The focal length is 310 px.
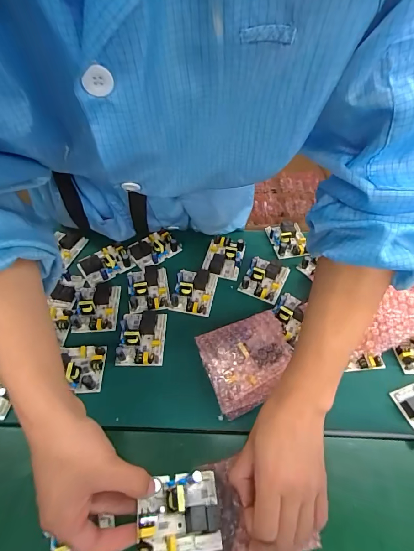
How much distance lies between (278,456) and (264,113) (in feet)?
0.952

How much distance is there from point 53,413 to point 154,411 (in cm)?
16.9

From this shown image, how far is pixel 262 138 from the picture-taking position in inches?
9.72

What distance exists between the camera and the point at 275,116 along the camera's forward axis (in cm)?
22.8

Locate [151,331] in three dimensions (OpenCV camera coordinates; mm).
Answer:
(-80, 81, 441)

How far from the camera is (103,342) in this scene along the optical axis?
16.79 inches

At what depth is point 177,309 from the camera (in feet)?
1.533

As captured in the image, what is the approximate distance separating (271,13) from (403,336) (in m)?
0.383

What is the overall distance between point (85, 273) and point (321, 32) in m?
0.446

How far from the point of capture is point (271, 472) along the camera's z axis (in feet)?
0.890

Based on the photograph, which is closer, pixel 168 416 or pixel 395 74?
pixel 395 74

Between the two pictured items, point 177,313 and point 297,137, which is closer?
point 297,137

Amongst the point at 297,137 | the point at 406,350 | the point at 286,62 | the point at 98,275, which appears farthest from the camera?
the point at 98,275

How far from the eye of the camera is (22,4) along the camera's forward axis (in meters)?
0.203

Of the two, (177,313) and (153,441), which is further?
(177,313)

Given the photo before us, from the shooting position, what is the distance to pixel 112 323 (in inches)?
17.59

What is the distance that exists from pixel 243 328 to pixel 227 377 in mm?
66

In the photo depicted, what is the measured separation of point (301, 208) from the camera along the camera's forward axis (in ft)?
3.155

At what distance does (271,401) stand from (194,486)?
0.381 feet

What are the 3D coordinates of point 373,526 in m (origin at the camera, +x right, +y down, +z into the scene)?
(0.175, 0.264, 0.325)

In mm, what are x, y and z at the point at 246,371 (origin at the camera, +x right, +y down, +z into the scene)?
(47, 113, 364)

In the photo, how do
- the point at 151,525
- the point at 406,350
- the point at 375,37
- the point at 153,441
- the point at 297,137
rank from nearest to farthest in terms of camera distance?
1. the point at 375,37
2. the point at 297,137
3. the point at 151,525
4. the point at 153,441
5. the point at 406,350

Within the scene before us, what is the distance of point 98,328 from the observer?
43.6cm
